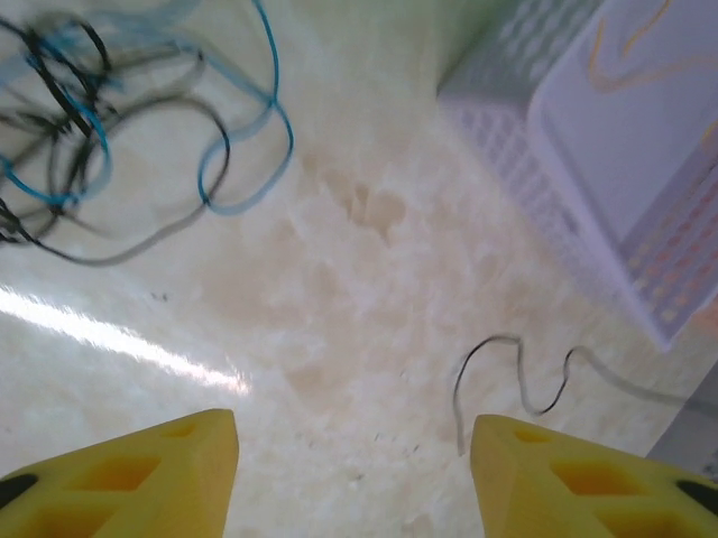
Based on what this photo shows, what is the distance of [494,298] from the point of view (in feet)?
1.102

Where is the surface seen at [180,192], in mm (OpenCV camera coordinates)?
(-81, -38, 208)

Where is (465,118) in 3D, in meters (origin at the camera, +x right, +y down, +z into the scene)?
(0.062, -0.085, 0.242)

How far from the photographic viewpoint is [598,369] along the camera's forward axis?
17.70 inches

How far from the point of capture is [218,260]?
0.229 meters

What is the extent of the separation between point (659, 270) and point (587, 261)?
0.344 feet

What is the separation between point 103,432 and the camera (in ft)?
0.766

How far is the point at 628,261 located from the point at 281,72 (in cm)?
32.2

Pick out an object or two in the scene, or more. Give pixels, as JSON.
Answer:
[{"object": "thin dark strand", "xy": [519, 376]}]

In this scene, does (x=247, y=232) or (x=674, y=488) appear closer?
(x=674, y=488)

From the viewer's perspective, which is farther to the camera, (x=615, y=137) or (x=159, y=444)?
(x=615, y=137)

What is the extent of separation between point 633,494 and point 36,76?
8.74 inches

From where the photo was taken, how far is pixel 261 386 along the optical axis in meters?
0.269

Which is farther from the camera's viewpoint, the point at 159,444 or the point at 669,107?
the point at 669,107

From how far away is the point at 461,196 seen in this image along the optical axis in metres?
0.286

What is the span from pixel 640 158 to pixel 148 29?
359 millimetres

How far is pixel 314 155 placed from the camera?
0.232 meters

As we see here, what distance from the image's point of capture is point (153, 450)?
7.3 centimetres
